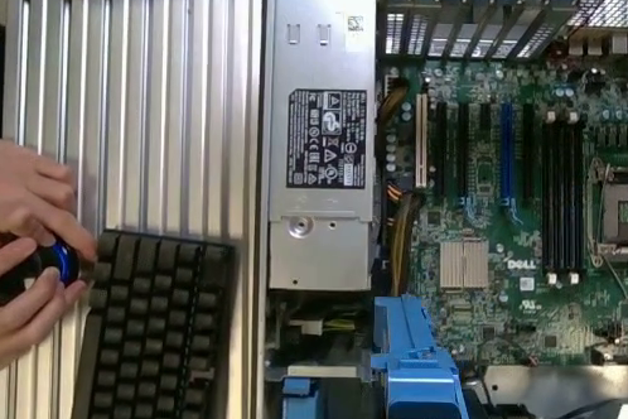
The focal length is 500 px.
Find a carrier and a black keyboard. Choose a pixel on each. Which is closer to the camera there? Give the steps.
Carrier: pixel (420, 396), depth ≈ 10.7 cm
Black keyboard: pixel (141, 370), depth ≈ 44.3 cm
Comparison: 10.7 < 44.3
Closer: carrier
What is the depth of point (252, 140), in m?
0.48
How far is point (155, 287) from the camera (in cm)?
44.3
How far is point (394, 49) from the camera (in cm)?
45.2
